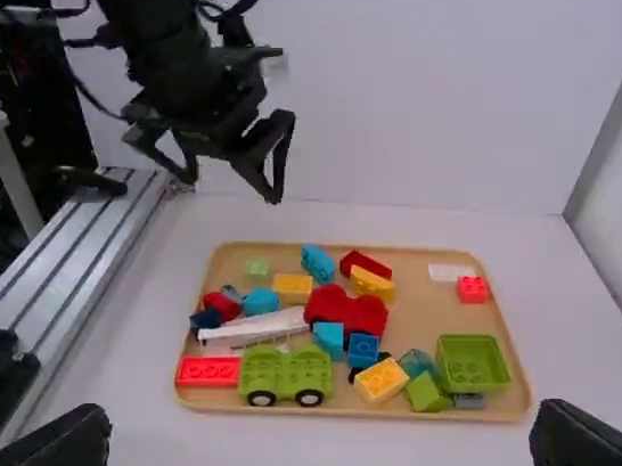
Would you need to subtract from the green box seen at (469, 360)'s x-coordinate to reach the centre's x?
Answer:
yes
To move the green box seen at (469, 360) farther from the middle of the picture, which way would it have to go, left or right?
Answer:
right
